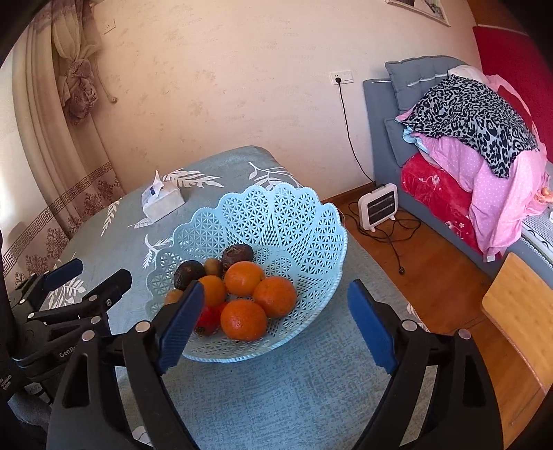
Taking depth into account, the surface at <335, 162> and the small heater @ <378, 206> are forty-four centimetres apart.
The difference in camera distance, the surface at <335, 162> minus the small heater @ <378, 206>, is twenty centimetres.
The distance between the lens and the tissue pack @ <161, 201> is forty-two centimetres.
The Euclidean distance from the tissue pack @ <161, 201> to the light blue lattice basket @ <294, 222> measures thirty-two centimetres.
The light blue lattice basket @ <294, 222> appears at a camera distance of twenty-five centimetres.
